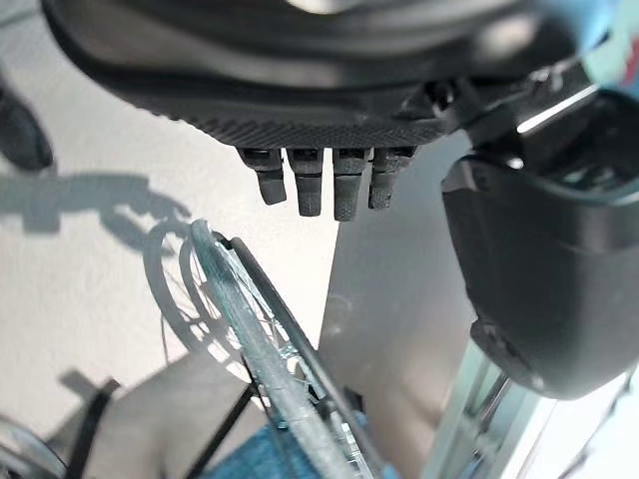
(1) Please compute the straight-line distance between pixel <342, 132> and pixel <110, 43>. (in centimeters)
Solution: The 3D distance between pixel <342, 132> and pixel <110, 43> comes to 4.5cm.
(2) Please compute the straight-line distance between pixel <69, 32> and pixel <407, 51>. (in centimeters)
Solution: The 3D distance between pixel <69, 32> and pixel <407, 51> comes to 4.9cm.
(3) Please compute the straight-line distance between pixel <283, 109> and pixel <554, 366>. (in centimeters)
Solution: The 3D distance between pixel <283, 109> and pixel <554, 366> comes to 7.8cm.
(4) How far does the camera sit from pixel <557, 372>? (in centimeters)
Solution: The estimated depth of pixel <557, 372> from the camera is 6.5cm.
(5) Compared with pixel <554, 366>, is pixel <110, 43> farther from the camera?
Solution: no
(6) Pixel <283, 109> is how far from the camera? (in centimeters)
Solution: The camera is separated from pixel <283, 109> by 5.8cm.
